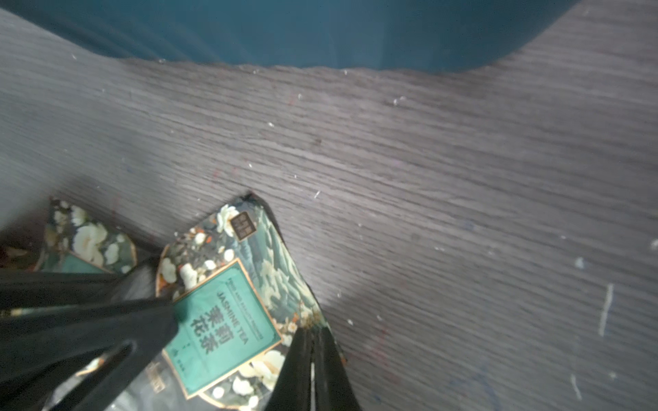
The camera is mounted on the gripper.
Which is the far one, the black foil sachet near (220, 320) or the spot at pixel (560, 258)? Use a full sentence.
In this photo, of the black foil sachet near (220, 320) and the spot at pixel (560, 258), the more distant one is the black foil sachet near (220, 320).
How far is the spot at pixel (513, 190) from me, looking through this camera, in centimetres? Use a full sentence.
Measured from the camera, the spot at pixel (513, 190) is 8.1 cm away.
the depth at the spot at pixel (449, 102), in centimetres? Use a full sentence.
In this image, the depth of the spot at pixel (449, 102) is roughly 8.5 cm.
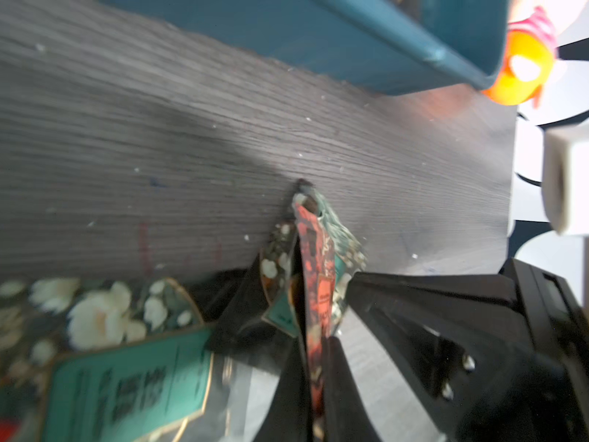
Which is the far one, the spot at pixel (101, 134) or the spot at pixel (377, 167)? Use a full sentence.
In this photo, of the spot at pixel (101, 134) and the spot at pixel (377, 167), the more distant one is the spot at pixel (377, 167).
How far is the spot at pixel (23, 248) from me, looking through this camera, in centimetres? Use a full sentence.
Measured from the camera, the spot at pixel (23, 248) is 7.4 cm away.
the depth at the spot at pixel (521, 238), in centimetres? Use a full sentence.
In this image, the depth of the spot at pixel (521, 238) is roughly 49.9 cm.
